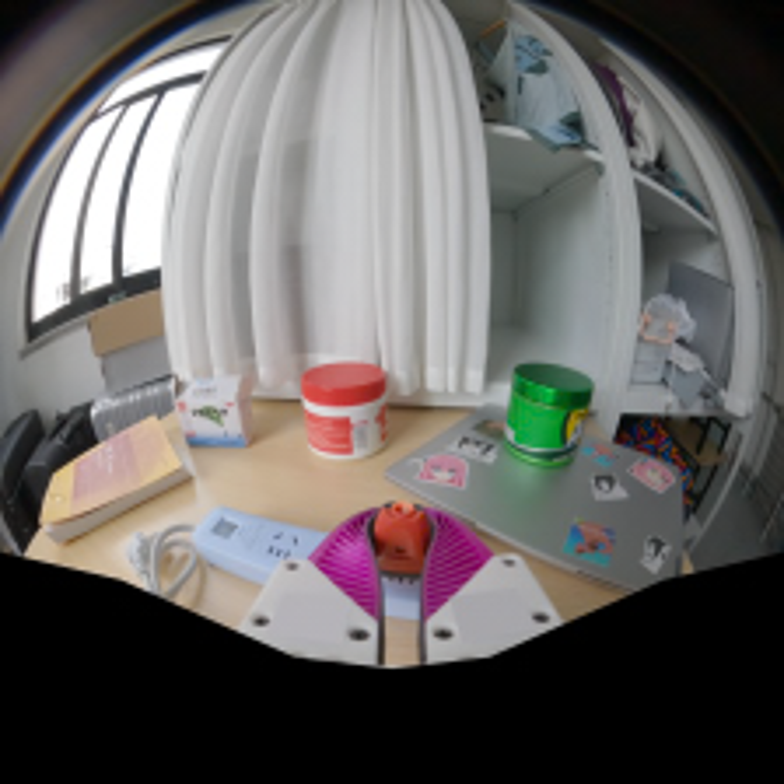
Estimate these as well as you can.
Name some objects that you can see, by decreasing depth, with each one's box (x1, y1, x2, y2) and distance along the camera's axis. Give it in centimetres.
- small white box: [175, 374, 252, 448], 32.9 cm
- white jar with red lid: [301, 360, 388, 458], 30.4 cm
- green jar: [504, 364, 595, 466], 26.0 cm
- silver laptop: [385, 406, 682, 592], 20.1 cm
- white power strip: [192, 508, 326, 584], 17.6 cm

